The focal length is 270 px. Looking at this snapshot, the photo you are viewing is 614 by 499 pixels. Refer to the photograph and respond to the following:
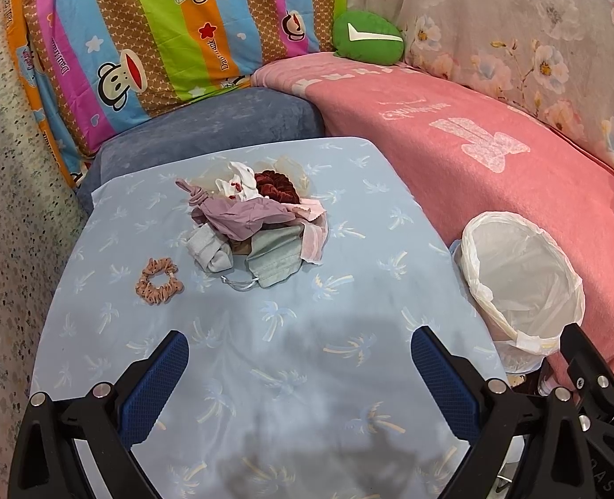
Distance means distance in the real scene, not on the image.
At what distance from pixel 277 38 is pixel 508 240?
111.7 centimetres

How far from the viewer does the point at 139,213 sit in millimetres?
457

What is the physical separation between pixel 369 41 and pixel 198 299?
4.257 ft

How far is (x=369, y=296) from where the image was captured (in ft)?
1.054

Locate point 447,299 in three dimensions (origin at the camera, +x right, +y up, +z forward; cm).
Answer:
(17.9, -6.3, 30.9)

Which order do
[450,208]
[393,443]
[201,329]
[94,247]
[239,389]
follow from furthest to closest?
[450,208] > [94,247] > [201,329] > [239,389] > [393,443]

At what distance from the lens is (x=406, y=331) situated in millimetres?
289

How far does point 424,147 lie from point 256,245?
0.423 m

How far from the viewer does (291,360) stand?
0.274 m

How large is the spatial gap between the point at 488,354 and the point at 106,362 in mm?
481

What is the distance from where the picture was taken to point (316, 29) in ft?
3.143

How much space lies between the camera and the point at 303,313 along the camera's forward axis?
12.25 inches

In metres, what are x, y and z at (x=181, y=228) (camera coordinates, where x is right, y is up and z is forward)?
(-0.206, 0.034, 0.414)

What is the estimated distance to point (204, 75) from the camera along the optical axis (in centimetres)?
83.6

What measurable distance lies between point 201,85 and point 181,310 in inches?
37.25

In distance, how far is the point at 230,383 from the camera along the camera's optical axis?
10.07 inches

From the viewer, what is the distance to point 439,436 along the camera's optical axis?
204 millimetres

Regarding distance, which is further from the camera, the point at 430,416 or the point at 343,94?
the point at 343,94

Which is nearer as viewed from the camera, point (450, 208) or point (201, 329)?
point (201, 329)

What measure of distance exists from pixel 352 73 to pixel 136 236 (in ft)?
3.008

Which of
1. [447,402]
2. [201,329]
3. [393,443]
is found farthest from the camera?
[201,329]

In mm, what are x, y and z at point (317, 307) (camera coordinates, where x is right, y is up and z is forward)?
(13, -68, 315)
